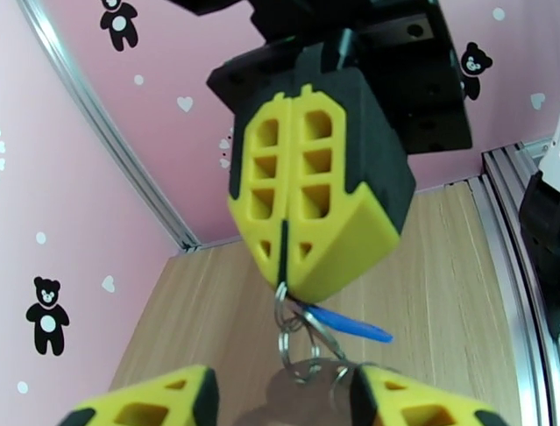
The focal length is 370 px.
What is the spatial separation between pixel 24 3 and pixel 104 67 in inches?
11.73

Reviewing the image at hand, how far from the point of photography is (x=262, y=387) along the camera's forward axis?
1.577 feet

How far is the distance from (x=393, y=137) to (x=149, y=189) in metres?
0.815

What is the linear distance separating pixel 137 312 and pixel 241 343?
316 mm

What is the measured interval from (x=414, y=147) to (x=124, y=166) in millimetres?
798

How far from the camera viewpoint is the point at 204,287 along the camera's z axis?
728 mm

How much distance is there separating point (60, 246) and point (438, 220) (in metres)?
0.700

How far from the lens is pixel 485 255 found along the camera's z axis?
0.465 metres

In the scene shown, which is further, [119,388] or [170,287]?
[170,287]

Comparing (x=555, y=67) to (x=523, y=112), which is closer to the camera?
(x=555, y=67)

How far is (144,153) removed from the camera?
81.4 centimetres

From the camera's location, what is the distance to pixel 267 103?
0.408 feet

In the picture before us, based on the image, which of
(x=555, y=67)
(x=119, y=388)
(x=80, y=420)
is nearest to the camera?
(x=80, y=420)

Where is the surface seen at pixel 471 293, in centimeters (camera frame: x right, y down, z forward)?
(25.5, 10.9, 43.4)

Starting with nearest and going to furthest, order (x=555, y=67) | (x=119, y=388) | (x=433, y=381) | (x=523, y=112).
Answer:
(x=433, y=381), (x=555, y=67), (x=523, y=112), (x=119, y=388)

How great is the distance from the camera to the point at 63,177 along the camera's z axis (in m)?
0.669

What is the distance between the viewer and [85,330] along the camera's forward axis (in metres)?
0.622

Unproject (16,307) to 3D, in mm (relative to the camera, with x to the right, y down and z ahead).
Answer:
(-468, 171, 501)

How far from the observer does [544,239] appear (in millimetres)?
320

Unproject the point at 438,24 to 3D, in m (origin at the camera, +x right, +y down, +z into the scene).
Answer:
(0.056, -0.066, 0.108)

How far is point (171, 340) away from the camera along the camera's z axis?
2.123 feet

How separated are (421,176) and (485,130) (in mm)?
167

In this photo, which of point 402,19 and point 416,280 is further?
point 416,280
